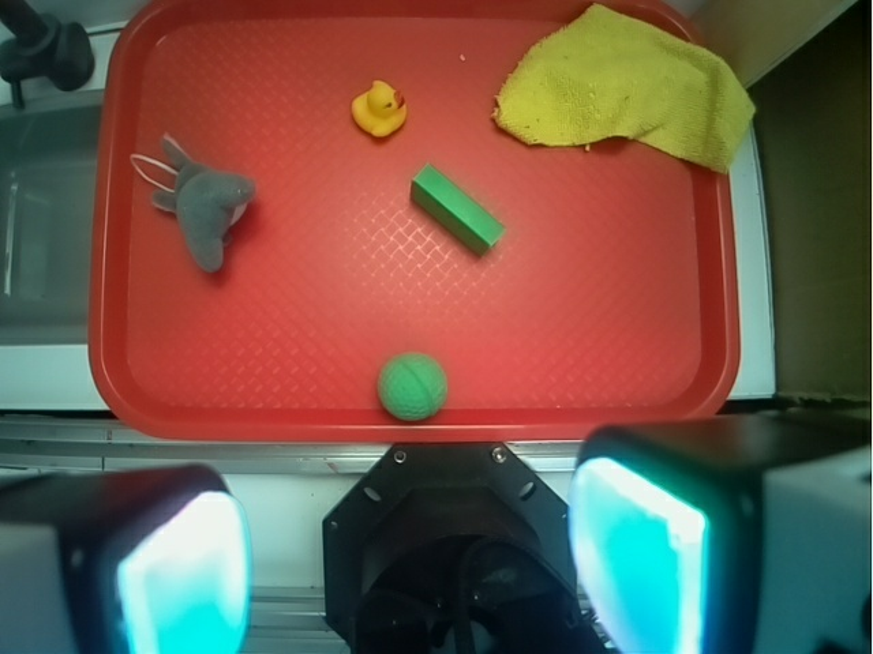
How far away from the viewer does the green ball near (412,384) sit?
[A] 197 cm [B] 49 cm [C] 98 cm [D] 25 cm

D

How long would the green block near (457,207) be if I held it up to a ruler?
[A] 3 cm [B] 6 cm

B

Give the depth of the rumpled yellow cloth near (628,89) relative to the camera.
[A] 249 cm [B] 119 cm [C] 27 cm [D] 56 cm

C

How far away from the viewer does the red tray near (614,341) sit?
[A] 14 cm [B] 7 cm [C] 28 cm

C

